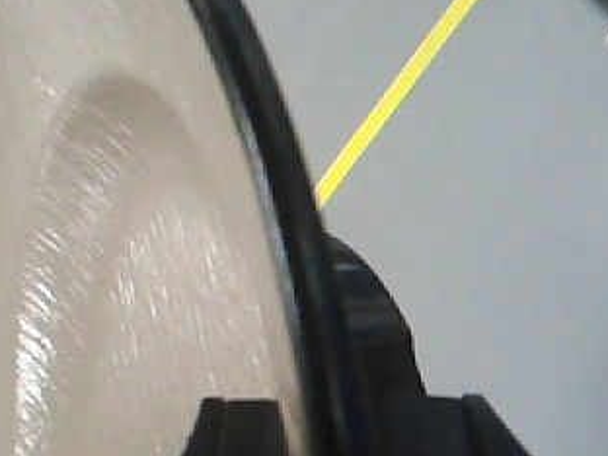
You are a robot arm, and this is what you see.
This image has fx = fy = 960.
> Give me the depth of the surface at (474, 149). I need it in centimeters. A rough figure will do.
166 centimeters
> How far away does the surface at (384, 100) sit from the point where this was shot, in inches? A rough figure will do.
74 inches
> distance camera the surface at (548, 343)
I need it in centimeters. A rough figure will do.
138 centimeters
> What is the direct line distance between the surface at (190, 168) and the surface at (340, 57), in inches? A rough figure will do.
75 inches
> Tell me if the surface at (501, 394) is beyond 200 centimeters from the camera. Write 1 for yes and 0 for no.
0
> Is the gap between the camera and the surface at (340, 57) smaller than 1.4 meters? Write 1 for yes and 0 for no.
0
